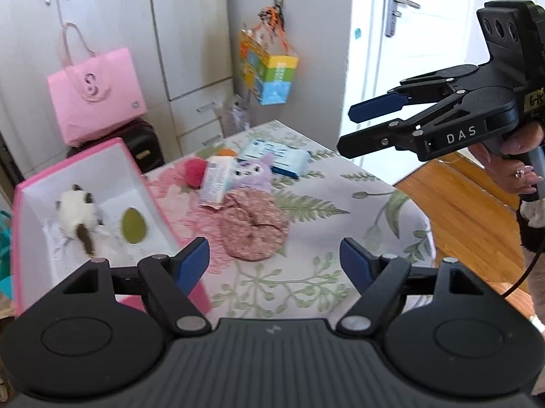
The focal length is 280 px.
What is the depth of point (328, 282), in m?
0.330
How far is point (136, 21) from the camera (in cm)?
83.2
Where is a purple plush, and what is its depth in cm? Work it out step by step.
Position in the image: (254, 174)
Edge pixels: (234, 168), (271, 173)
Size in pixels = √((271 − 234)² + (173 − 168)²) = 37 px
True size ≈ 6.1 cm
Distance = focal length × true size ÷ size in pixels = 280 × 6.1 ÷ 37 = 46.2 cm
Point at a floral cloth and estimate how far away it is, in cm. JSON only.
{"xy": [336, 200], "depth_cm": 44.6}
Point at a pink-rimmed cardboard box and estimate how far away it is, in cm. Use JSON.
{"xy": [104, 170], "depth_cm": 40.5}
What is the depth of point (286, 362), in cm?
4.7
